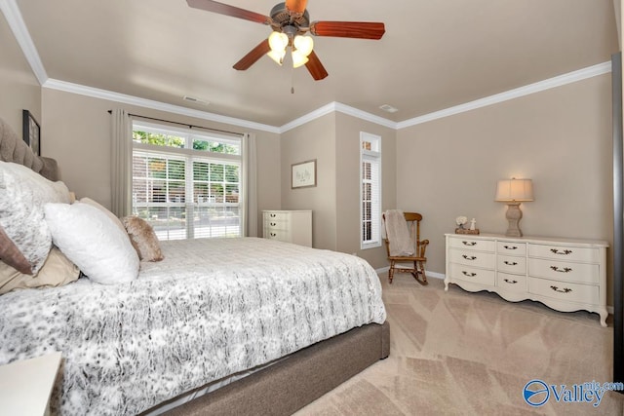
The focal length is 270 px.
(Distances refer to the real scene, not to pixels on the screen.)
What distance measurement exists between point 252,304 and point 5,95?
2.70 metres

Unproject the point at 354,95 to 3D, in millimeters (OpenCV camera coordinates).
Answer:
(580, -1534, 3760)

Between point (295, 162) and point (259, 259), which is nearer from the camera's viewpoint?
point (259, 259)

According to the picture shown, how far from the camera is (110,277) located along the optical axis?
1182 mm

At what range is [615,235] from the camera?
1.56 m

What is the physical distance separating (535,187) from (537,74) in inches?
51.9

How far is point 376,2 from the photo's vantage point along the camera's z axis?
2039 millimetres

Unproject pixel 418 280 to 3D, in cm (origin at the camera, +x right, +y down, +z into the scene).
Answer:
(158, 107, 407)

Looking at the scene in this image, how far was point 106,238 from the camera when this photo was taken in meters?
1.21

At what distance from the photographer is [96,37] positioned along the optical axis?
8.00 feet

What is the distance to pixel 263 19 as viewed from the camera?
1724 mm

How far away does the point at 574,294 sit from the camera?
2754mm

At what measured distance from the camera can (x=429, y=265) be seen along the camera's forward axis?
177 inches

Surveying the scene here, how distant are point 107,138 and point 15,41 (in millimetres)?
1377

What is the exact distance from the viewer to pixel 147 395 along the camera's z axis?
1104 millimetres

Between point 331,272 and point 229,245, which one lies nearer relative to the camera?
point 331,272

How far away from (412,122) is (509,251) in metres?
2.55

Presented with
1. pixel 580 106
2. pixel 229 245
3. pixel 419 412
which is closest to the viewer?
pixel 419 412

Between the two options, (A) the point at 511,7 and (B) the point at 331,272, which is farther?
(A) the point at 511,7

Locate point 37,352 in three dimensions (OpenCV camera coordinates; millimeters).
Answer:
(-955, 502, 956)

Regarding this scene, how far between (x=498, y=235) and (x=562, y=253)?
0.73m

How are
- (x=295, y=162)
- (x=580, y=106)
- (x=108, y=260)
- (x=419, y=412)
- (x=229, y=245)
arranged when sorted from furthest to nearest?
(x=295, y=162), (x=580, y=106), (x=229, y=245), (x=419, y=412), (x=108, y=260)

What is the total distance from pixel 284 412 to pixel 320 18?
2735mm
